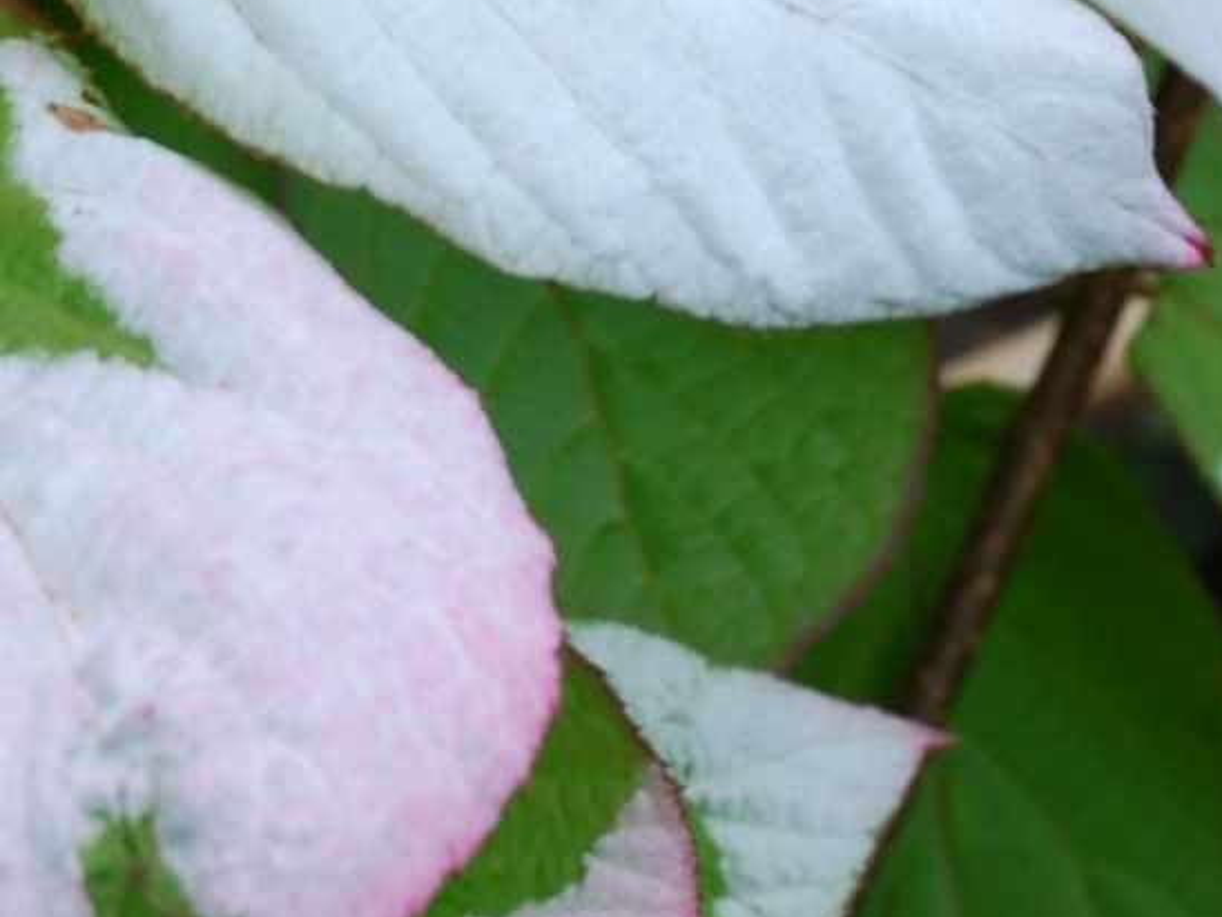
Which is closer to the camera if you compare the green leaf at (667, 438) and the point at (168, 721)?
The point at (168, 721)

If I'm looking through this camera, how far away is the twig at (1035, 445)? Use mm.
~414 mm

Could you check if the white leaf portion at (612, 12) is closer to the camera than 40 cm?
Yes

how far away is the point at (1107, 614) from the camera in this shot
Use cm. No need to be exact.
~43 cm

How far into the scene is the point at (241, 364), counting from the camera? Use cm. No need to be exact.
~27 cm

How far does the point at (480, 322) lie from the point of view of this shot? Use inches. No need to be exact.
~14 in

